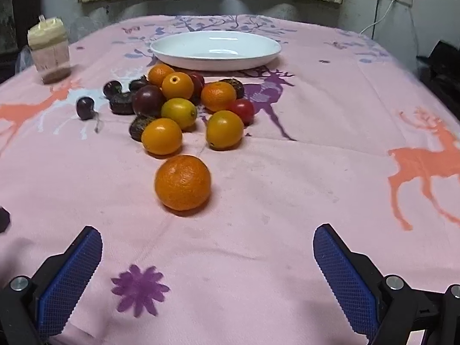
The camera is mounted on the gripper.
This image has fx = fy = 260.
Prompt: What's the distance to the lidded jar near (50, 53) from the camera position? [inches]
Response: Close to 16.1 inches.

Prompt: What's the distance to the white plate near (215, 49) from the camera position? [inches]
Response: Close to 21.3 inches.

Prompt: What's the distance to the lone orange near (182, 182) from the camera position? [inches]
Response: Close to 7.4 inches.

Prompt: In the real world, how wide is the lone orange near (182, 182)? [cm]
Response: That'd be about 4.3 centimeters.

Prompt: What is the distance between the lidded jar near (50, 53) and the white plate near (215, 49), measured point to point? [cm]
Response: My estimate is 34.3 centimeters.

